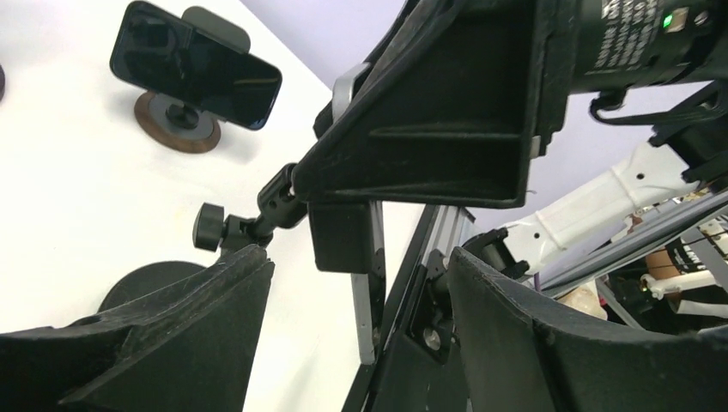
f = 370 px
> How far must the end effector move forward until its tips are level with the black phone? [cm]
About 25.0 cm
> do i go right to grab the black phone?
No
